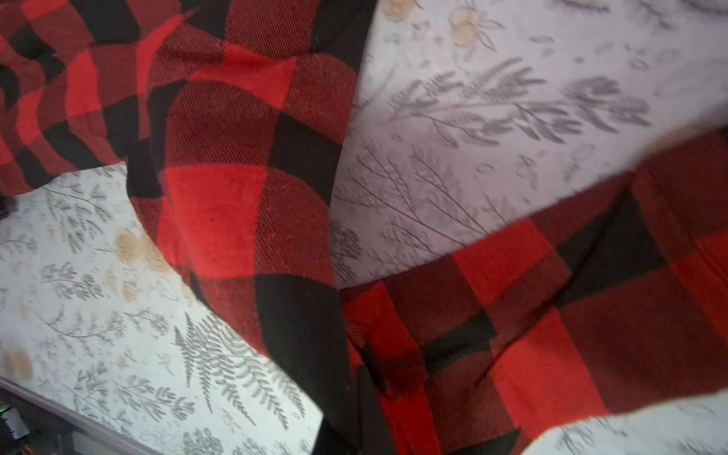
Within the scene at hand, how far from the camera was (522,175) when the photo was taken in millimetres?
134

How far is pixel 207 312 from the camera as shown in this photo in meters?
0.209

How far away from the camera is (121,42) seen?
198 millimetres

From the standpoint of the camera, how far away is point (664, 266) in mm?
117

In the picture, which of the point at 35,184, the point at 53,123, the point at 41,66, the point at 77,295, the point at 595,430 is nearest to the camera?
the point at 595,430

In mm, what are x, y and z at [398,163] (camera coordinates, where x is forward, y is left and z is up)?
(151, -19, 33)

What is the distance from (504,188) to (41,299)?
457mm

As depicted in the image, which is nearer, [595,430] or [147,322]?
[595,430]

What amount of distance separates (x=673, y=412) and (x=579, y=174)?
103mm

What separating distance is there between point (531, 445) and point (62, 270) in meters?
0.417

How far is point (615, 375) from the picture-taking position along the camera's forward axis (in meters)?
0.122

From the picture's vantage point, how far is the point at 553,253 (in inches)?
5.13

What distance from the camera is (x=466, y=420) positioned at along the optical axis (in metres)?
0.141

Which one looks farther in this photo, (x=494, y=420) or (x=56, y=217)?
(x=56, y=217)

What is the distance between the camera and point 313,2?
0.451 feet

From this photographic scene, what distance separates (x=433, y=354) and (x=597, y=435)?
0.259 ft

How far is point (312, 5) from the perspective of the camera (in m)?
0.138

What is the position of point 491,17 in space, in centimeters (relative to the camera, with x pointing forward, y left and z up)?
(13.1, -6.0, 9.2)

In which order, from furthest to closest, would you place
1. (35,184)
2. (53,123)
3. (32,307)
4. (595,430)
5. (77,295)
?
(32,307)
(77,295)
(35,184)
(53,123)
(595,430)

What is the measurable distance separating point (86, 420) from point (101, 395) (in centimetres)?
4.6

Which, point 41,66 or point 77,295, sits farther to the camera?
point 77,295

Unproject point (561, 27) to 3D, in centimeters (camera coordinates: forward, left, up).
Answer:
(12.3, -8.6, 8.2)

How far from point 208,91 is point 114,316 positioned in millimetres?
246
